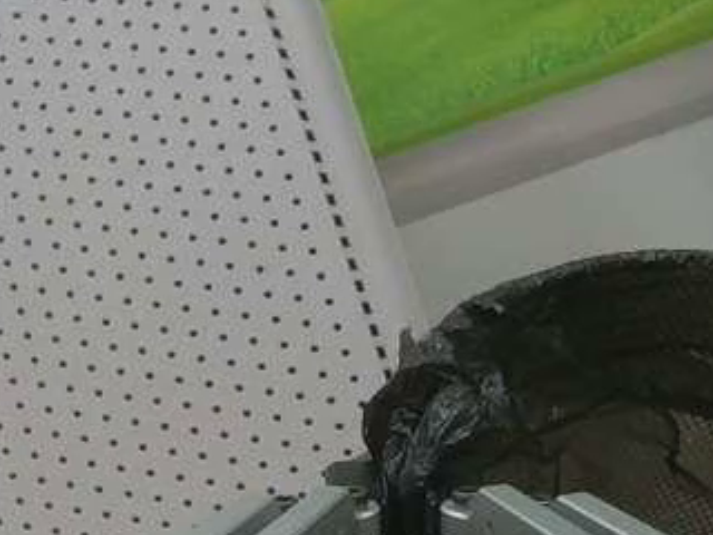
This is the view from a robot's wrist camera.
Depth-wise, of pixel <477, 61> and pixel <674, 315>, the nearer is pixel <674, 315>.
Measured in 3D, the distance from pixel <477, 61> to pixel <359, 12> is 6.2 inches.
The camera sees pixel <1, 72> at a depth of 22.0 inches.
